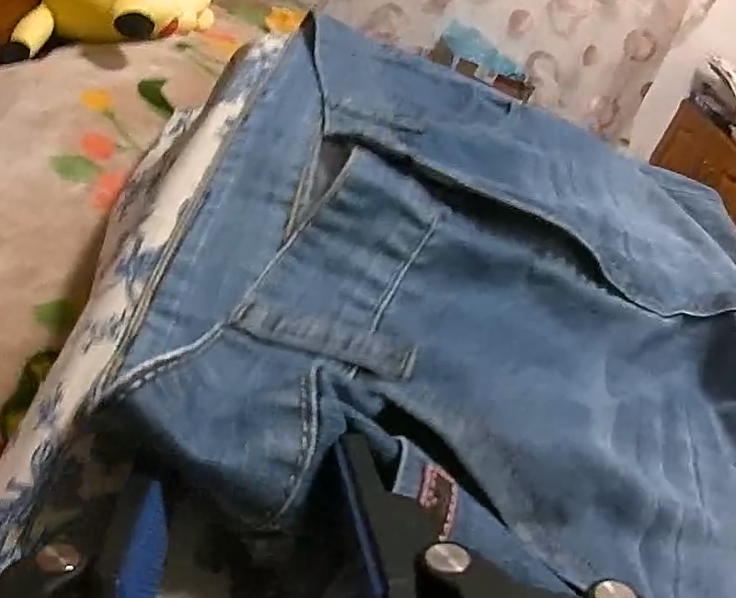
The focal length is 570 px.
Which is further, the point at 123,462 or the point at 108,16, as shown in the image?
the point at 108,16

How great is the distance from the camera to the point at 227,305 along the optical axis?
17.1cm

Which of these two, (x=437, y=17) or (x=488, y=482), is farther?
(x=437, y=17)

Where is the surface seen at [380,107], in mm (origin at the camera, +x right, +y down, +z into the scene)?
(10, -112, 323)

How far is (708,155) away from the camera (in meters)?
1.850

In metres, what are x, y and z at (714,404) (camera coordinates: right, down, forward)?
(0.183, 0.051, 0.253)

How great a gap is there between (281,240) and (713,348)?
23.6 cm

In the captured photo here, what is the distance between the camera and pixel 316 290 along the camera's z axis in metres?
0.185

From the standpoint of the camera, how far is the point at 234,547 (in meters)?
0.124

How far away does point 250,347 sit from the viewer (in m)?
0.156

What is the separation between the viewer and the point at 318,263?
0.194 m

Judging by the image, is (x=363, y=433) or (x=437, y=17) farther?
(x=437, y=17)

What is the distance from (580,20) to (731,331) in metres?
2.005

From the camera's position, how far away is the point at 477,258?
219mm

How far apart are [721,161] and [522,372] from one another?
2102mm

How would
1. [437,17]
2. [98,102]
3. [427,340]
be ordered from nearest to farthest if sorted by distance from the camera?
[427,340] → [98,102] → [437,17]

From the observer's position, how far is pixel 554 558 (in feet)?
0.474

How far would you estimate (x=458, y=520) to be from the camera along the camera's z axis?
0.414 ft

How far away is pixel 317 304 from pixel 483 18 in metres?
2.050

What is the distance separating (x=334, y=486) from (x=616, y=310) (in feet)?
0.559

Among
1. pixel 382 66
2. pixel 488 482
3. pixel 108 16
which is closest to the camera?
pixel 488 482

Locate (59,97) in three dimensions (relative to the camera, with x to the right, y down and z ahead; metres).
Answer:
(-0.367, -0.254, 0.596)

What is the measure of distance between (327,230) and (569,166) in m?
0.247
